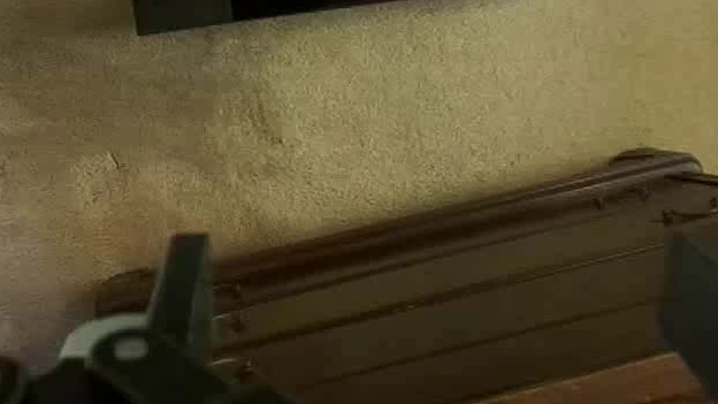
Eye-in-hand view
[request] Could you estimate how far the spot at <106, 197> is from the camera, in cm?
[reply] around 129.7 centimeters
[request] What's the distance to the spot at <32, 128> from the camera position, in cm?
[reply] around 126.1 centimeters
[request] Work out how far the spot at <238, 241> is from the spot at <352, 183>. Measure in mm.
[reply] around 205 millimeters
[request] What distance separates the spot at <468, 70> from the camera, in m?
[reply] around 1.362 meters
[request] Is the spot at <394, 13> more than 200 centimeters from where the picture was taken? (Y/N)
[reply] N
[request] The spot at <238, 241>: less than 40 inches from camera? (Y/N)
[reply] N
